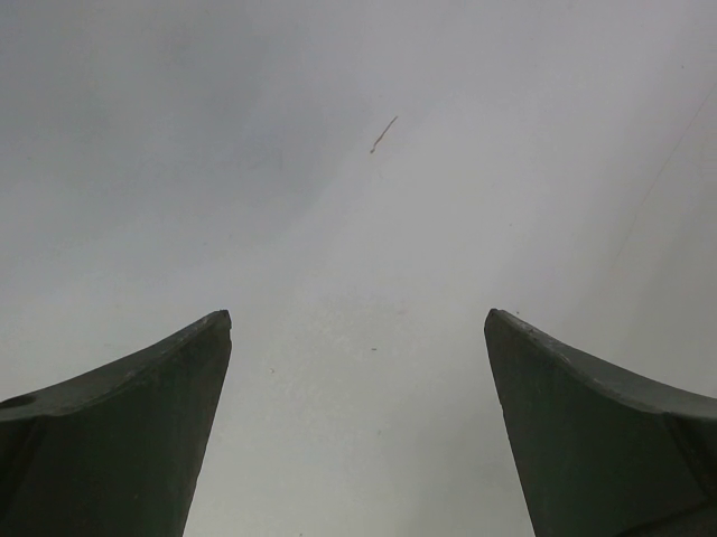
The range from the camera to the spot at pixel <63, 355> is 20.2cm.
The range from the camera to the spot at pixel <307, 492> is 26.2cm.
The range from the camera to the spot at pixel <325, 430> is 25.8cm.
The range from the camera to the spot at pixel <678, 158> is 32.7cm.
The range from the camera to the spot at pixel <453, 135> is 25.4cm.
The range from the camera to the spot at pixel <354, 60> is 22.6cm.
